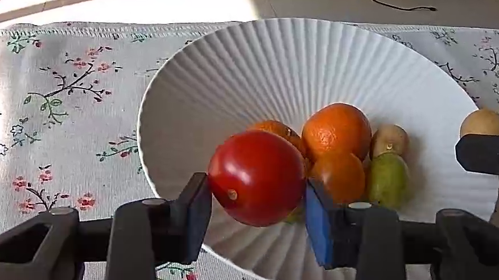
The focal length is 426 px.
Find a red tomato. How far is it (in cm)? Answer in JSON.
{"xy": [257, 178], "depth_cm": 13.7}
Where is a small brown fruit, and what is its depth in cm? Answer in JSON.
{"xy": [389, 141], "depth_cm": 23.5}
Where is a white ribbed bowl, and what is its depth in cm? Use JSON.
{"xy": [246, 68], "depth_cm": 28.4}
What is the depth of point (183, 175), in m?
0.21
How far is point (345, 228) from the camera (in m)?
0.10
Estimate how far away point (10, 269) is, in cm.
6.3
